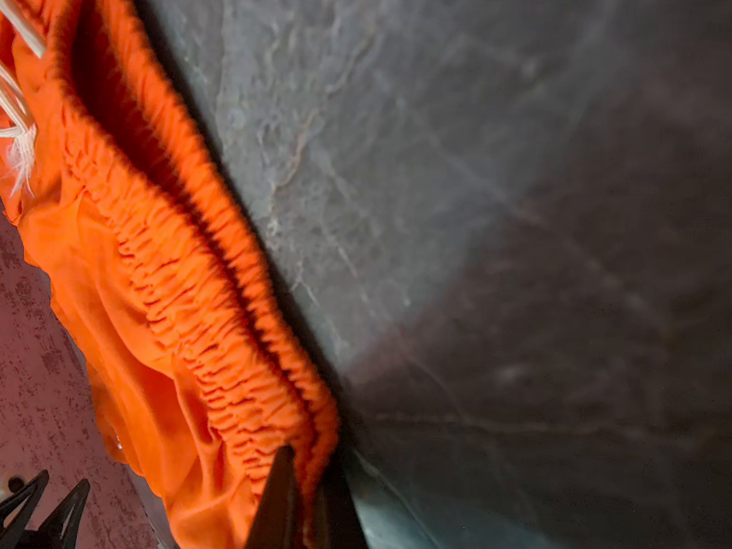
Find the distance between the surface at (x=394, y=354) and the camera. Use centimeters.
About 7 centimeters.
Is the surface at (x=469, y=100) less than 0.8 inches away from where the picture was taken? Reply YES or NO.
NO
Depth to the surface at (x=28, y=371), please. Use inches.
23 inches, roughly.
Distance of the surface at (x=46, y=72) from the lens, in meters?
I'd say 0.09 meters.
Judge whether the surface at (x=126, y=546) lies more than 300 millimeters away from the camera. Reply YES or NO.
YES
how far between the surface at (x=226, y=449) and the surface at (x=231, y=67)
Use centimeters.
Straight line: 9 centimeters.
